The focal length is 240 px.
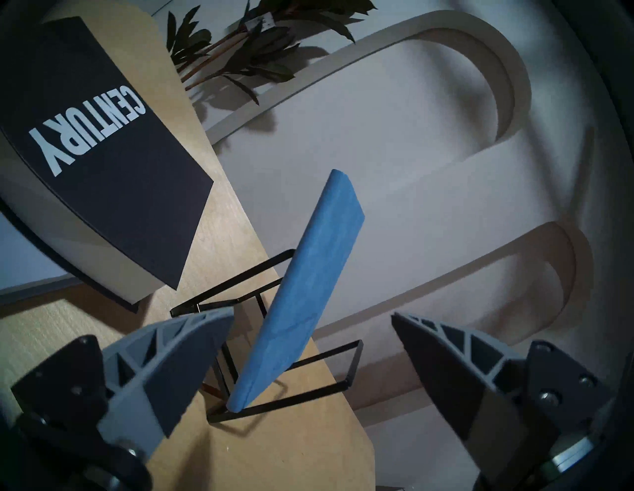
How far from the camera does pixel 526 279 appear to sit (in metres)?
1.349

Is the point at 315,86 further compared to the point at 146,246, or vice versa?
the point at 315,86

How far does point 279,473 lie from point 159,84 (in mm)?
616

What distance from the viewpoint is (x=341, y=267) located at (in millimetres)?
302

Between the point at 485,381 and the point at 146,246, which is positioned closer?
the point at 485,381

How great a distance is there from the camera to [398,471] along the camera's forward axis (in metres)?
1.470

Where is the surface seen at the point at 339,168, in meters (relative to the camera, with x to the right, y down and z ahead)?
(0.150, -0.451, 1.400)

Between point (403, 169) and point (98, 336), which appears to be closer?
point (98, 336)

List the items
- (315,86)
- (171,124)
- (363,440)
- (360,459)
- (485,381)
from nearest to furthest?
(485,381), (171,124), (360,459), (363,440), (315,86)

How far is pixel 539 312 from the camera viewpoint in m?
1.365

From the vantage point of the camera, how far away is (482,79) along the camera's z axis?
1191 mm

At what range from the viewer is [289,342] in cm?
22.6

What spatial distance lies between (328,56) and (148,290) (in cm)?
140.6

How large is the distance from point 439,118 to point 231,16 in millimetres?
1478

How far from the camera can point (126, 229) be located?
0.128m

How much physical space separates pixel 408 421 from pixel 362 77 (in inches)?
83.37

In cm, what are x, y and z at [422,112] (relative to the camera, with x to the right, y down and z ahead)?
(62.1, -75.9, 128.2)

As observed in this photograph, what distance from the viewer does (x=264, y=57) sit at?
105.4 cm

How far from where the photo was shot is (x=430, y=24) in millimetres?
1115

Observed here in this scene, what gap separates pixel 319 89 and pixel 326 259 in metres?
1.447

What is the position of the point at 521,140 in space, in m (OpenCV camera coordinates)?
(1.082, -0.546, 1.061)

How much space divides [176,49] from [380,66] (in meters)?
1.079

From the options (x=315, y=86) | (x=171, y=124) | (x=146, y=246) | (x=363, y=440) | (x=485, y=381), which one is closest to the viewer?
(x=485, y=381)
